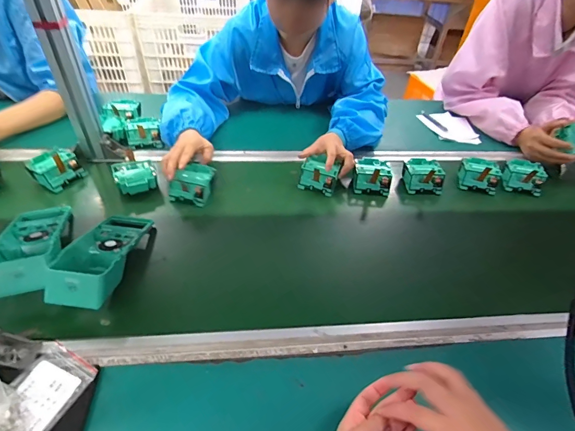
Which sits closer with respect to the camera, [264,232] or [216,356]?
[216,356]

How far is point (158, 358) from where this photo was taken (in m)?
0.435

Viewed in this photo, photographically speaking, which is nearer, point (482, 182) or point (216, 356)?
point (216, 356)

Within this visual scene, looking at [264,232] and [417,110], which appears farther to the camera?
[417,110]

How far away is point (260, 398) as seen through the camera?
41.5 centimetres

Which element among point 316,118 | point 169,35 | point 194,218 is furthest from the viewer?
point 169,35

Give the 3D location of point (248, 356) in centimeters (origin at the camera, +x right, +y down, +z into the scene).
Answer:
(-5.1, 18.3, 44.7)

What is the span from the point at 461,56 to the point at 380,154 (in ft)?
1.424

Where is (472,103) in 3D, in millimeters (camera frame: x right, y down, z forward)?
(478, -289, 890)

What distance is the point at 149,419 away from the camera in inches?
15.41

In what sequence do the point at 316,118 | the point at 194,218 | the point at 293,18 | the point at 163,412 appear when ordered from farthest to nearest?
the point at 316,118 > the point at 293,18 > the point at 194,218 > the point at 163,412

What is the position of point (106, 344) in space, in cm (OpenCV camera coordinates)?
(-23.3, 16.7, 44.5)

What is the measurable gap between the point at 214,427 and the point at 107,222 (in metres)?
0.372

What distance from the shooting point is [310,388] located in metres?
0.418

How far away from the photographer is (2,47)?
0.787 m

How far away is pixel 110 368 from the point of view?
0.422 metres

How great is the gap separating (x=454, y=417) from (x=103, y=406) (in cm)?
37.0

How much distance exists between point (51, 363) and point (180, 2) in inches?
75.02

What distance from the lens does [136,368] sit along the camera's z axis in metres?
0.424

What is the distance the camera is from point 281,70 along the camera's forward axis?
0.856 m

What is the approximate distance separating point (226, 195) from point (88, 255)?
0.860 feet

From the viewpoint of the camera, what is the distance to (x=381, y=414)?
0.340m

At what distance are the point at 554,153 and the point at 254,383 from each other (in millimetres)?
770
